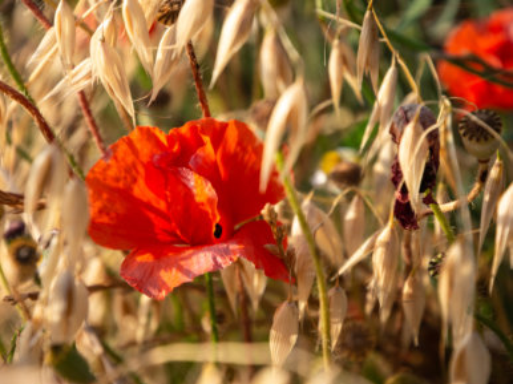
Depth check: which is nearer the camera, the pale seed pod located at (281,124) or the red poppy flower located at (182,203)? Going with the pale seed pod.
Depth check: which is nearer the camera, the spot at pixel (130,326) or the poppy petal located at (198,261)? Going with the poppy petal located at (198,261).
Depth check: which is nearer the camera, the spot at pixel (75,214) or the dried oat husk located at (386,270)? Going with the spot at pixel (75,214).
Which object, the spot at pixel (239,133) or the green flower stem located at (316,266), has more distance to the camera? Farther: the spot at pixel (239,133)
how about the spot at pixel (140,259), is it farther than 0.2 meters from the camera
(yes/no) yes
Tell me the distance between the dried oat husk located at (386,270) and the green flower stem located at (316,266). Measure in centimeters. Just about 4.3 centimeters.
